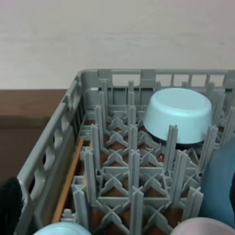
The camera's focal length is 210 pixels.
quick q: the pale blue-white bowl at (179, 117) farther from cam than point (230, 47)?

Nope.

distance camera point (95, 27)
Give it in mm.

Around 542 mm.

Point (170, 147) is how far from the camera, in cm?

Point (170, 147) sits about 29.5 cm away.

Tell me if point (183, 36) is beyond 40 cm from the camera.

Yep.

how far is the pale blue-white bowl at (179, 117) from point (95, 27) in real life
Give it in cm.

Estimated: 36.2 cm.

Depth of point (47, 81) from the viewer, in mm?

The camera is 614 mm from point (47, 81).

